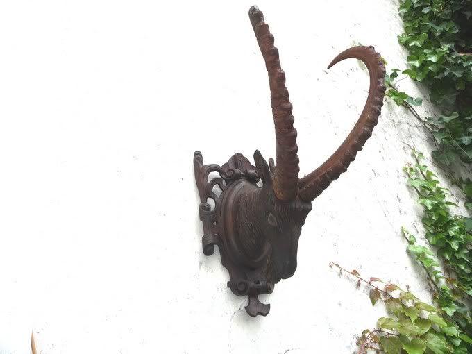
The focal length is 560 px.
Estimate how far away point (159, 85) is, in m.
2.299
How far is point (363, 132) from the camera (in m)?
1.820
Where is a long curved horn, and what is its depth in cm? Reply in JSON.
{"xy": [278, 112], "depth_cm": 166.3}
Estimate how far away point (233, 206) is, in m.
2.177
